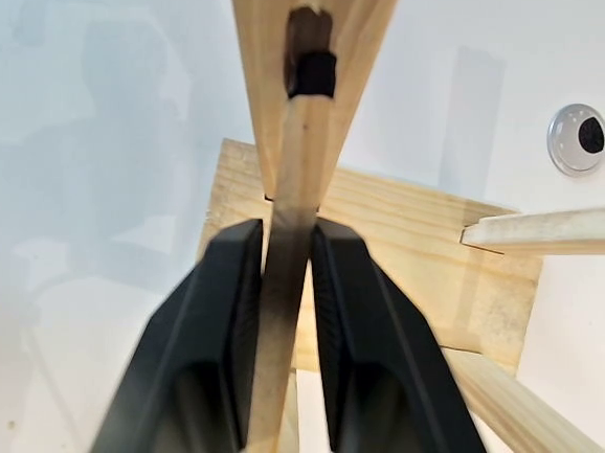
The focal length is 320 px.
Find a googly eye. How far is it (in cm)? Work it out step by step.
Position in the image: (584, 140)
Edges: (576, 104), (576, 176)
Apparent size = 176 - 104 = 72 px
Physical size ≈ 5.7 cm
Depth = focal length * physical size / apparent size = 320 * 5.7 / 72 = 25.3 cm
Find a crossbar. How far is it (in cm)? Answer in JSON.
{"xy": [287, 244], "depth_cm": 8.9}
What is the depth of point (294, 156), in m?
0.085
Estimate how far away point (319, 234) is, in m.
0.084
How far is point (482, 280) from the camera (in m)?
0.239
